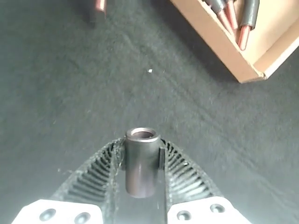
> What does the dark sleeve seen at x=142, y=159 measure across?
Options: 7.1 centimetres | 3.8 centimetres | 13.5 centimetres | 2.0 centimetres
2.0 centimetres
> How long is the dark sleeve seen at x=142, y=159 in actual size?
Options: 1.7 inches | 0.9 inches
1.7 inches
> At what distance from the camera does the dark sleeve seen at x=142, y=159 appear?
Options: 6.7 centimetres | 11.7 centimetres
11.7 centimetres
